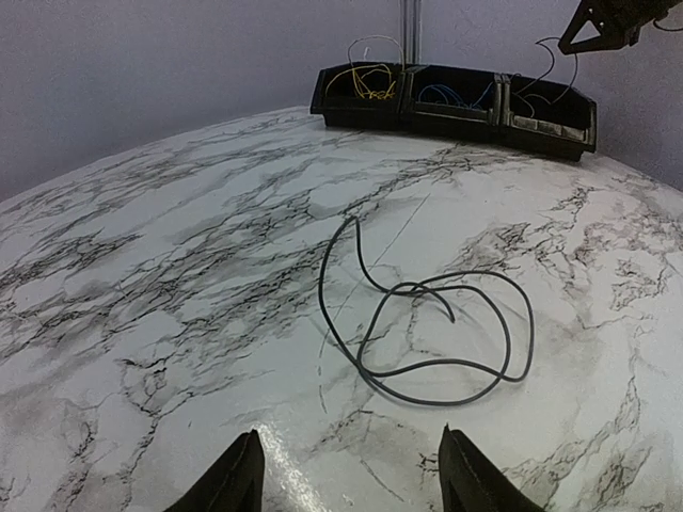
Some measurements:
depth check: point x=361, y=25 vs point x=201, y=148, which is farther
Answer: point x=361, y=25
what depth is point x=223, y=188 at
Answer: 32.1 cm
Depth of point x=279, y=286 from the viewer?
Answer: 20.5 cm
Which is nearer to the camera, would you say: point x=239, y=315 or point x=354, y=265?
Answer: point x=239, y=315
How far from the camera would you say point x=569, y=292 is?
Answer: 19.0 cm
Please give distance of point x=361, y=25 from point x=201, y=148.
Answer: 43.9 cm
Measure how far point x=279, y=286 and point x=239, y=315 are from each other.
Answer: 3.0 cm
